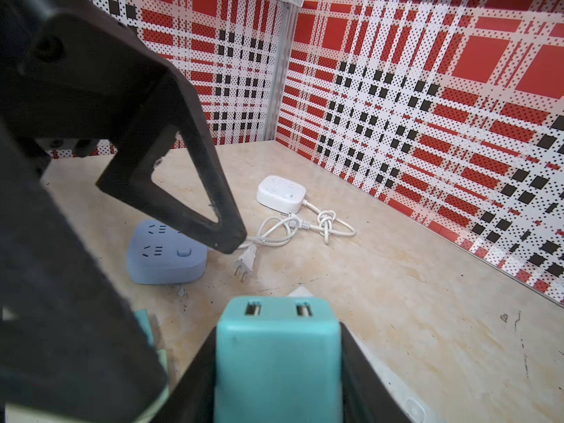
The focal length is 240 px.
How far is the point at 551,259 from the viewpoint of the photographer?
516mm

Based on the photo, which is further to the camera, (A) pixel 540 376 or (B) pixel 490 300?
(B) pixel 490 300

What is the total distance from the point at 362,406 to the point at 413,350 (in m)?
0.31

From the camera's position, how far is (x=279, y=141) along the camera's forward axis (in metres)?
0.93

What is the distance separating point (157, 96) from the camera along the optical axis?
0.11m

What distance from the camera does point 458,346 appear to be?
0.34m

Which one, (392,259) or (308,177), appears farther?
(308,177)

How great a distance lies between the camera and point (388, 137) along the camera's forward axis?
664mm

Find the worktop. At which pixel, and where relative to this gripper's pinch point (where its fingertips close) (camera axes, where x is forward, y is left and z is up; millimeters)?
(406, 293), offset (302, -207, -76)

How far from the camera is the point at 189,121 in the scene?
109 mm

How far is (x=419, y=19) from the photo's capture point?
0.54 m

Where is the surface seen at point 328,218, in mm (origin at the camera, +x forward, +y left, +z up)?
(466, -89, -12)

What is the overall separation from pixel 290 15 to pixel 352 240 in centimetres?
67.3

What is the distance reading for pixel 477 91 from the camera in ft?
1.69

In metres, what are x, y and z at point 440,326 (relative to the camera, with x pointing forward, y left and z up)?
(0.359, -0.231, -0.157)

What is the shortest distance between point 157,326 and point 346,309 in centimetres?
24.5

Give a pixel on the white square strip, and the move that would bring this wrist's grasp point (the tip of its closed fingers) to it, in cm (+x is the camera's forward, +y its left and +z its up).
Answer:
(281, 192), offset (41.1, -0.2, 8.7)

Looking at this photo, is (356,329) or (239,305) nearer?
(239,305)

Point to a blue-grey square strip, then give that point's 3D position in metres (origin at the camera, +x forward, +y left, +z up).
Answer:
(166, 256), at (0.297, 0.148, -0.054)

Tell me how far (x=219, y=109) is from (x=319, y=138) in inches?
13.43
